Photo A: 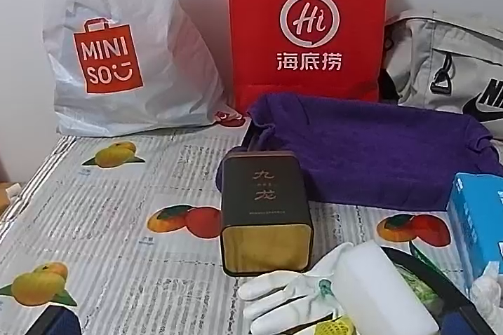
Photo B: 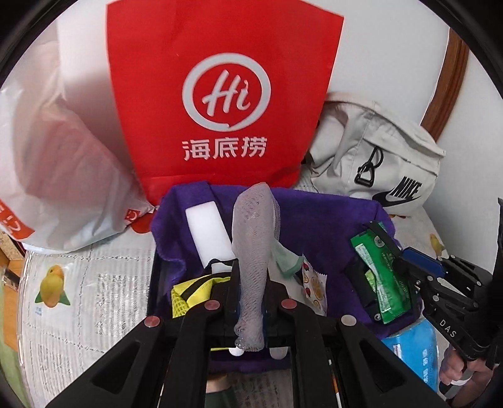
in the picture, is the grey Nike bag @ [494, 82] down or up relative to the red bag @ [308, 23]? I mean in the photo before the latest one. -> down
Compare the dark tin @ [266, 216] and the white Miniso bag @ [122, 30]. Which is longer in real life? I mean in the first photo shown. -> the white Miniso bag
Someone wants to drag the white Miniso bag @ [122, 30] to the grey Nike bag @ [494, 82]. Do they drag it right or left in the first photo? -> right
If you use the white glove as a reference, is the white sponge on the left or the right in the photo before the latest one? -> right
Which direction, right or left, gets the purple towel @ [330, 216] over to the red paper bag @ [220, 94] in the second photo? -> left
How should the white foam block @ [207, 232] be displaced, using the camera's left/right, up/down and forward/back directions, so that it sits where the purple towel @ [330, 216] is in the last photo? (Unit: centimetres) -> right 16.1 centimetres, up 1.5 centimetres, forward 10.8 centimetres
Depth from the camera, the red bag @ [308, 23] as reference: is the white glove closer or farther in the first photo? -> closer
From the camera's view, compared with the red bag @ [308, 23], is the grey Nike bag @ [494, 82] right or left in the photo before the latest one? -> right
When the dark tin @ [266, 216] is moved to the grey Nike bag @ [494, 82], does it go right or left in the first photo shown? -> right
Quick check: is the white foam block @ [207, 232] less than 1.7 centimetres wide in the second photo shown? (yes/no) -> no
